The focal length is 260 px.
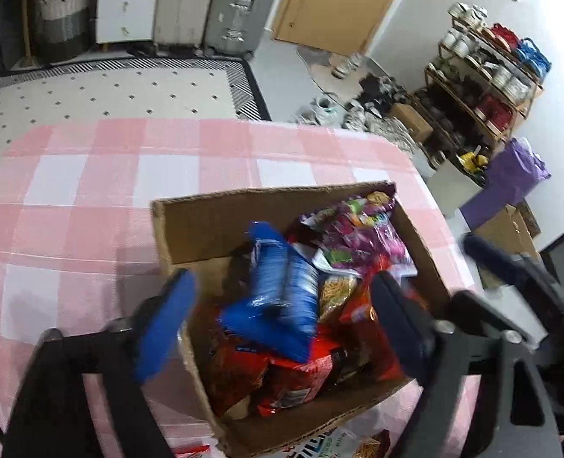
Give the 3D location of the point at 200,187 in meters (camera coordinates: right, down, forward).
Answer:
(-0.109, -0.054, 0.335)

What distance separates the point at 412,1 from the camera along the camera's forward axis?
1.740 meters

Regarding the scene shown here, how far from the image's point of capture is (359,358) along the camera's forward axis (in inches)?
8.20

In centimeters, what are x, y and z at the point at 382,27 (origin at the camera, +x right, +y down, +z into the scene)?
(118.1, -229.7, 220.3)

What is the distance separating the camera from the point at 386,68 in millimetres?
2427

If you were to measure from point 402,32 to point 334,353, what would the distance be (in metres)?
3.147

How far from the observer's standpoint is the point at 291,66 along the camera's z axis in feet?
6.163

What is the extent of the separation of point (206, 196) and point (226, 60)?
1.920 meters

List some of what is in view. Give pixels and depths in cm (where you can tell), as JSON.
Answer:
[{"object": "pink checked cloth", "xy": [75, 189], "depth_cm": 26.6}, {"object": "cardboard box", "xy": [205, 228], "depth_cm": 22.3}, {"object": "blue packet", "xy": [278, 297]}, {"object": "purple bag", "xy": [354, 232], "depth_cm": 22.8}]

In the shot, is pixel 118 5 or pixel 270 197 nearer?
pixel 270 197

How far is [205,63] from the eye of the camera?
1530 mm

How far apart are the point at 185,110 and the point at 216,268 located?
1.247m

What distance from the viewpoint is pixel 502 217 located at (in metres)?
1.245

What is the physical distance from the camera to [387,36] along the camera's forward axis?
2.241 m

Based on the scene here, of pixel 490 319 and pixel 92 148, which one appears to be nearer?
pixel 490 319

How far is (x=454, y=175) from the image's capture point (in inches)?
49.54

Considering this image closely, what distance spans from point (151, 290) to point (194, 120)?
291mm

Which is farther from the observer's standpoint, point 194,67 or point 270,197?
point 194,67
